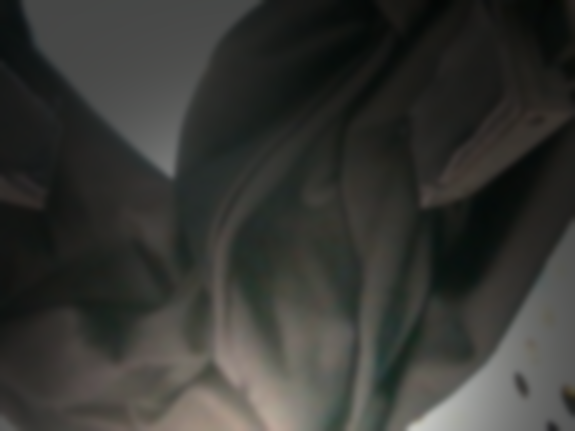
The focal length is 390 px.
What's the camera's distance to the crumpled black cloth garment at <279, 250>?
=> 10.1 cm
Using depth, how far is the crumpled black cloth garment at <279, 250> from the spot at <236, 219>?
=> 1.4 cm
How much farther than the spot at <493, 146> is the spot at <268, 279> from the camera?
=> 3.3 cm
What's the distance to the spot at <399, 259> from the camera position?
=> 9.7 cm
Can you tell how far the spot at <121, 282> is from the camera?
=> 11.4 cm
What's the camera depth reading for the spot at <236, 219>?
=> 9.7 cm
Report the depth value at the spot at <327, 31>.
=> 8.6 cm
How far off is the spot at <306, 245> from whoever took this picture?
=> 10.1 cm
